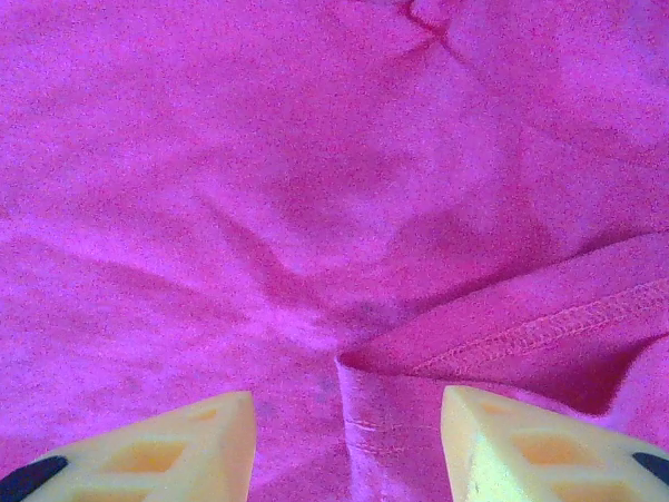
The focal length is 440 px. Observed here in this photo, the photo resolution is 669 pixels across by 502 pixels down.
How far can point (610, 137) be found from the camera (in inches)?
5.16

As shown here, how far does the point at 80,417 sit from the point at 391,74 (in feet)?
0.498

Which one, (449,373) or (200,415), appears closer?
(200,415)

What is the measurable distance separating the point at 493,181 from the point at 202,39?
9.9 centimetres

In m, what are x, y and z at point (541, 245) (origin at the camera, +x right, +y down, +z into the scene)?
(0.066, -0.002, 0.136)

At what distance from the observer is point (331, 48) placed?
0.424 feet

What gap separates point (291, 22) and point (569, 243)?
0.361 feet

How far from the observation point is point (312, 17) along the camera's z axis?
0.128 m

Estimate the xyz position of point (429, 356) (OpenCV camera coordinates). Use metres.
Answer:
(0.030, 0.033, 0.136)

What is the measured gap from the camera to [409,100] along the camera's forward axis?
131 millimetres

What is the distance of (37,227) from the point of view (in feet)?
0.461

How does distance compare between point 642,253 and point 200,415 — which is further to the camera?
point 642,253

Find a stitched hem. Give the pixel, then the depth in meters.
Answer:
(521, 334), 0.134 meters

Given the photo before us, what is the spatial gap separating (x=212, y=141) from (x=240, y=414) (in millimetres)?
85

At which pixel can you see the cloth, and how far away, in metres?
[266,178], 0.136 metres

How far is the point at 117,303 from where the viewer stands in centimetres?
14.3

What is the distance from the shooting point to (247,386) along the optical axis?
144 millimetres

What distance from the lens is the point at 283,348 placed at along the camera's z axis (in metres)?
0.143
